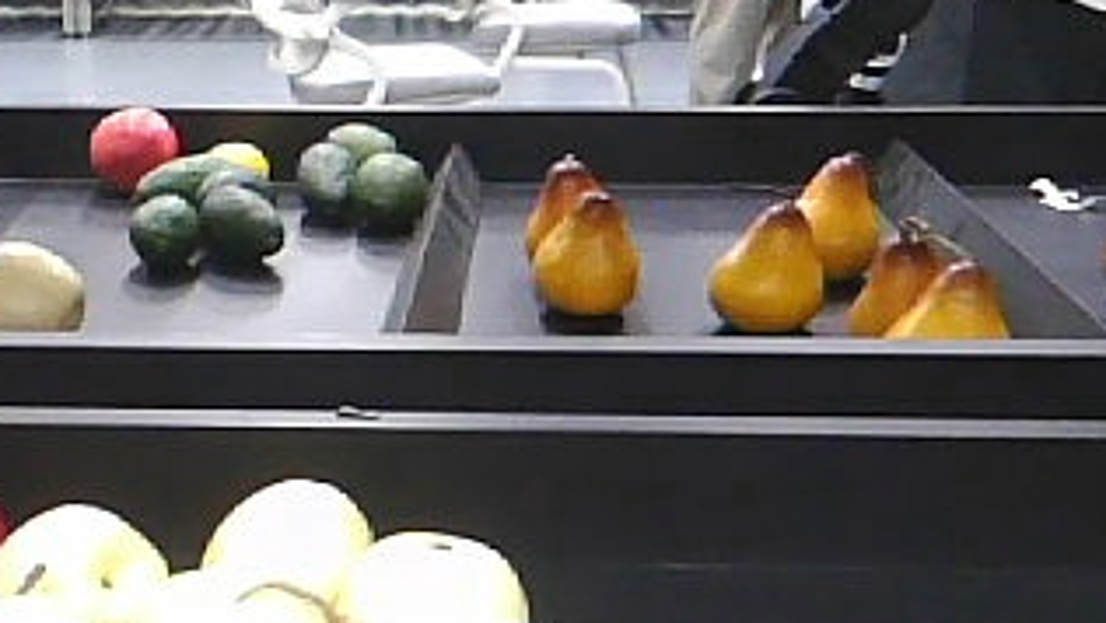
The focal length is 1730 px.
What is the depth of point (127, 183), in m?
1.581
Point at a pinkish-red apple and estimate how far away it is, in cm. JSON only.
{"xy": [134, 141], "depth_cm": 155.9}
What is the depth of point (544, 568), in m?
0.852
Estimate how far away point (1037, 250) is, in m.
1.379
